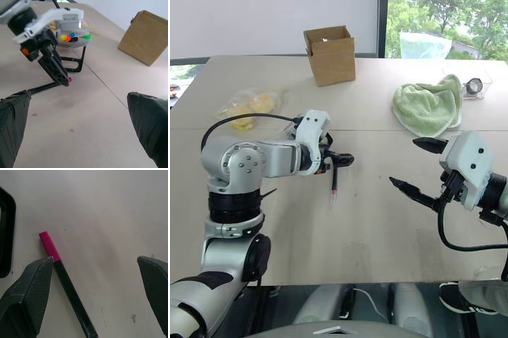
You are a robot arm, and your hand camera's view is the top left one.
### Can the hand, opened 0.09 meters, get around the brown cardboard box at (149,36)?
No.

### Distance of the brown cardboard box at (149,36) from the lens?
0.442 meters from the camera.

